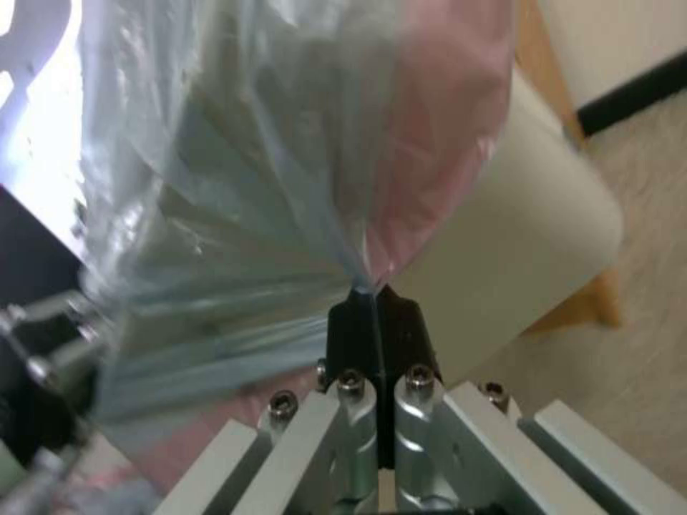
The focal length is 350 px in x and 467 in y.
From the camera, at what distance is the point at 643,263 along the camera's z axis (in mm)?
492

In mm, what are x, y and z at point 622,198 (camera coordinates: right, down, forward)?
(463, -76, 568)

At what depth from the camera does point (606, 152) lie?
64.8 cm

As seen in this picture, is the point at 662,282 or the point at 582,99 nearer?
the point at 662,282

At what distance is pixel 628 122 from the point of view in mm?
652

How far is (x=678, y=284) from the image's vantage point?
44.9cm

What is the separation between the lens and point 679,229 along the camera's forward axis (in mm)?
486

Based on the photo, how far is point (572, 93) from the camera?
0.68 meters

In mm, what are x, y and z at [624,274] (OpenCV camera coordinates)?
(411, 16, 502)

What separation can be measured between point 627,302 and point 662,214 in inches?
5.16

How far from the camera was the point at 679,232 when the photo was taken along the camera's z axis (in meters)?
0.48

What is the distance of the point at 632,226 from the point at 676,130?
0.575ft

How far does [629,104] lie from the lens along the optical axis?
2.164 ft

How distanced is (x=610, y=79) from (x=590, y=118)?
0.06 m

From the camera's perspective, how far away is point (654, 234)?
50.4cm

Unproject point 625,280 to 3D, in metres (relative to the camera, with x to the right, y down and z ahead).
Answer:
(0.407, 0.023, 0.496)

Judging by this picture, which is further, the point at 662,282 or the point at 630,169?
the point at 630,169

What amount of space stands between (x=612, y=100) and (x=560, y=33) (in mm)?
153

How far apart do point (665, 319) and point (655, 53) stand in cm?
40.2

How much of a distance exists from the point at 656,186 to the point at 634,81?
0.644 feet
